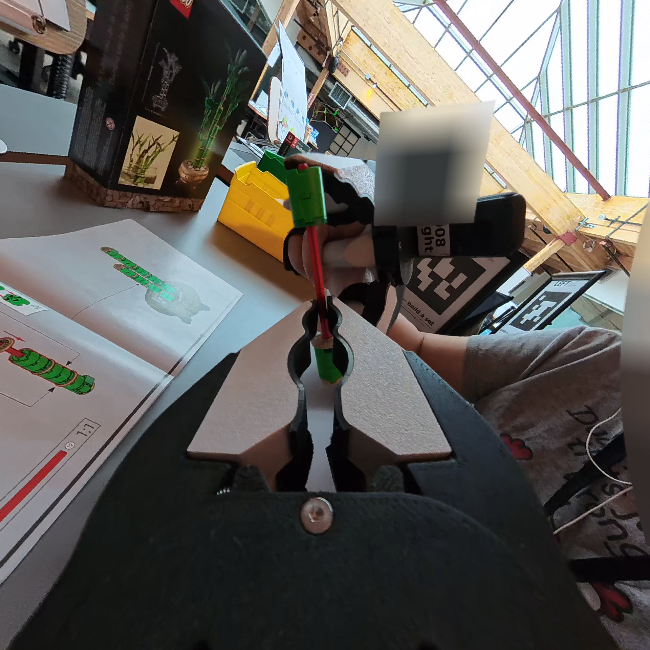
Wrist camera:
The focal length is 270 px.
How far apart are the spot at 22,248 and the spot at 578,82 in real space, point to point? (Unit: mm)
7982 mm
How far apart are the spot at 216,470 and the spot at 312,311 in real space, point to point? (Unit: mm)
74 mm
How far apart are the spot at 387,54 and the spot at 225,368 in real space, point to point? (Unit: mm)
6766 mm
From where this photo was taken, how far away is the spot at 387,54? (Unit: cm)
477.5 cm
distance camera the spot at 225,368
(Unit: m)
0.089 m
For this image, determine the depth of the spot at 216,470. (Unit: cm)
6.1 cm
